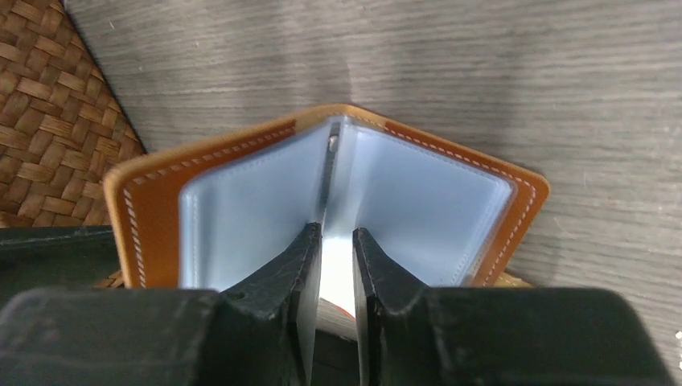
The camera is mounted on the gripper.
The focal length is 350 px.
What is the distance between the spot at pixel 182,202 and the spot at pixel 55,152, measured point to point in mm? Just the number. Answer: 143
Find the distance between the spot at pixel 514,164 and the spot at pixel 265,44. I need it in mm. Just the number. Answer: 104
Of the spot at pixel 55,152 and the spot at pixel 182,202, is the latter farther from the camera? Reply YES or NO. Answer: NO
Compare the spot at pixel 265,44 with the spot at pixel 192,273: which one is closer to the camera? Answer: spot at pixel 192,273
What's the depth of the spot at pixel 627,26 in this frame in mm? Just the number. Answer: 87
